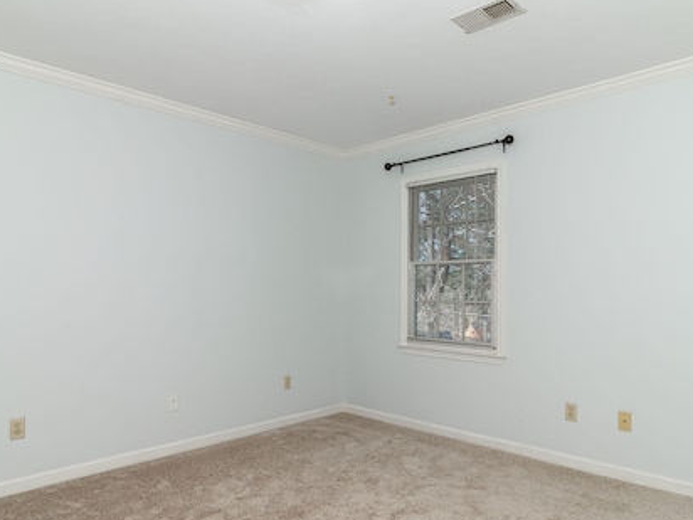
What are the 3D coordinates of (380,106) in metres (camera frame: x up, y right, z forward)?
(1.08, 0.24, 3.77)

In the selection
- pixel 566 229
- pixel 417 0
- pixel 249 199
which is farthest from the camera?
pixel 249 199

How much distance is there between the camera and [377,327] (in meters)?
4.61

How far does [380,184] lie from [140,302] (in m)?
2.30

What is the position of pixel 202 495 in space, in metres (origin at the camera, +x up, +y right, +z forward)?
(-1.34, -0.81, 2.82)

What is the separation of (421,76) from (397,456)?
8.24 feet

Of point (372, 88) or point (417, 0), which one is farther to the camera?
point (372, 88)

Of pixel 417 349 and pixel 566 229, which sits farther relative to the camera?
pixel 417 349

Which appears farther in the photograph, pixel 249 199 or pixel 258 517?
pixel 249 199

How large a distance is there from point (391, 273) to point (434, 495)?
209cm

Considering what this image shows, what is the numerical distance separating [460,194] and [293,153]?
148 centimetres

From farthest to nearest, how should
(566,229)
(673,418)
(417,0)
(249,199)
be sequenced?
1. (249,199)
2. (566,229)
3. (673,418)
4. (417,0)

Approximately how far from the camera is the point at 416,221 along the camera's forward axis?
4.47m

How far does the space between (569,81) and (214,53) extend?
2.17 meters

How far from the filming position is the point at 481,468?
3283mm

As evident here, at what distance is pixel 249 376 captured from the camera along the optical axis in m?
4.11

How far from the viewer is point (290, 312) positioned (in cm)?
445

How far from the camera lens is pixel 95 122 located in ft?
11.0

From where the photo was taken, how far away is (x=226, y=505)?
269 cm

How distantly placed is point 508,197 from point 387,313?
144 centimetres

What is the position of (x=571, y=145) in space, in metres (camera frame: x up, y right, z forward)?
(0.76, 1.50, 3.53)

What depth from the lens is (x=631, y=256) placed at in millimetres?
3223

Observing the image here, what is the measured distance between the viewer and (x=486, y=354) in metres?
3.83
